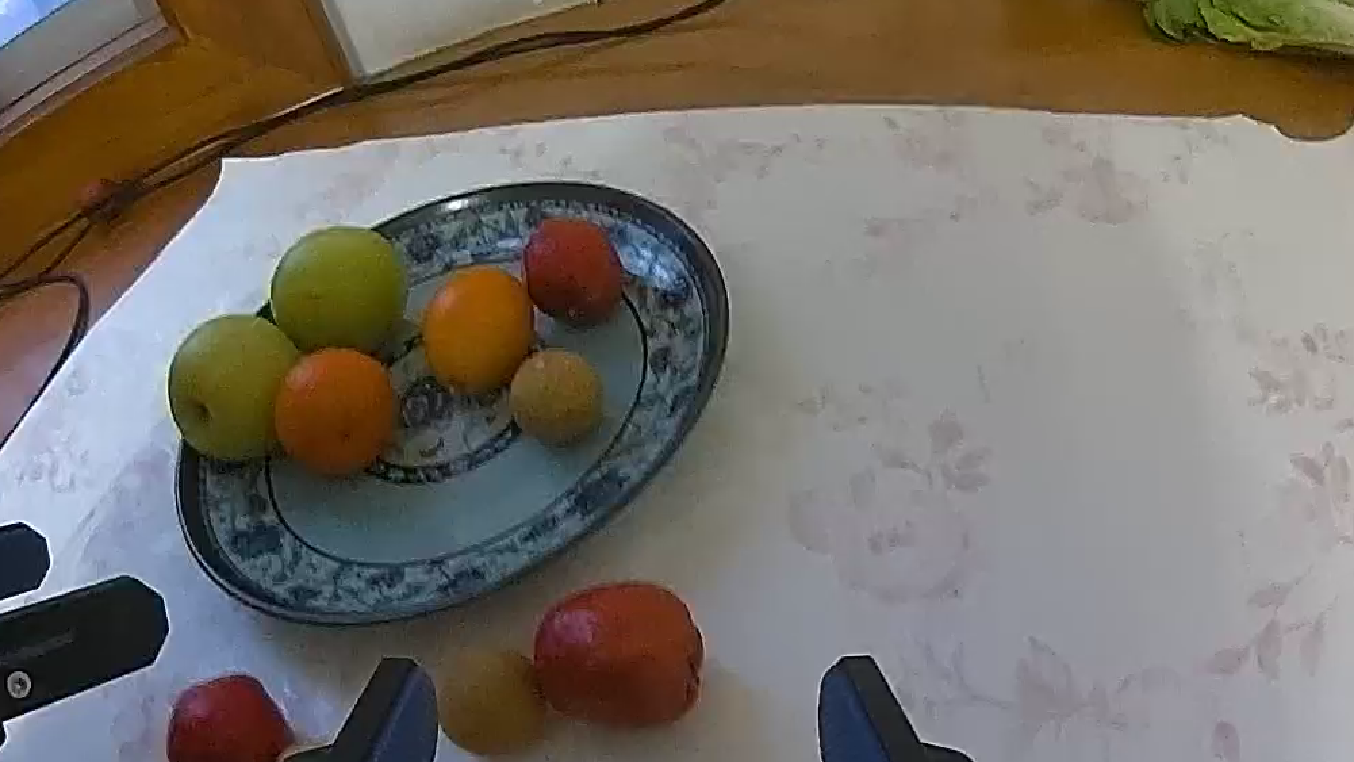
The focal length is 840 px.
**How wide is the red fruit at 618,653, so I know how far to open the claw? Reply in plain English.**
Side to side, the width of the red fruit at 618,653 is about 1.3 in.

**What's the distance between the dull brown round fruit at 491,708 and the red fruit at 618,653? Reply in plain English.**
Straight-line distance, the dull brown round fruit at 491,708 to the red fruit at 618,653: 1.2 in.

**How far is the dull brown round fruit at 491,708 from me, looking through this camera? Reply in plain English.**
Relative to the camera, the dull brown round fruit at 491,708 sits at a depth of 6.4 in.

